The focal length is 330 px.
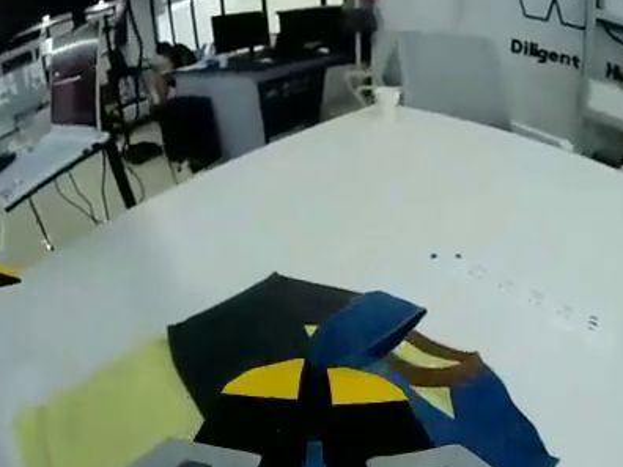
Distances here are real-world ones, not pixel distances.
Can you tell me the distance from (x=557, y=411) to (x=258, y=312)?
322 millimetres

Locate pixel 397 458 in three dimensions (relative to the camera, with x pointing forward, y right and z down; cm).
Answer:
(5.6, 1.8, 4.7)

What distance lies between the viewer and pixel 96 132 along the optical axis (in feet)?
1.732

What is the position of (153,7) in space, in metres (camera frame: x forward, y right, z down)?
(4.701, -3.021, -4.243)

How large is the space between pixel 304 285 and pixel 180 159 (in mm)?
2590

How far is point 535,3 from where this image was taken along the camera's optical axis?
4.843ft

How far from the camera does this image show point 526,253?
1.271 feet

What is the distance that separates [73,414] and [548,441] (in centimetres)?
44.5

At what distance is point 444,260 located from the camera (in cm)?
39.8

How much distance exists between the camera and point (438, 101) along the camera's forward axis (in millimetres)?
1000

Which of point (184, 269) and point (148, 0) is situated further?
point (148, 0)

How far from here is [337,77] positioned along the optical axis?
2.218 m

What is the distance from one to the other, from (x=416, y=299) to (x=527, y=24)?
240.4 centimetres

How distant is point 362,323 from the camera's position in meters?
0.137

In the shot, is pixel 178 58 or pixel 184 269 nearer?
pixel 184 269

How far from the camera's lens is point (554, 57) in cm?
159.2

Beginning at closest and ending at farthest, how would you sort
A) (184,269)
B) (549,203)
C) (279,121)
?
(184,269) → (549,203) → (279,121)

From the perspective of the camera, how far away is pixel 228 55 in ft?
8.054

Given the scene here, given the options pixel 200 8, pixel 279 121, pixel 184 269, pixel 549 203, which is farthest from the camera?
pixel 200 8

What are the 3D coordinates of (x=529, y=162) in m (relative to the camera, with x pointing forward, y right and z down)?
(0.612, 0.484, -0.148)

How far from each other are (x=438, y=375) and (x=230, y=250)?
1.002 feet

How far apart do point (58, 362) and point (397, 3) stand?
2697 millimetres

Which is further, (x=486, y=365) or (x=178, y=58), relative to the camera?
(x=178, y=58)
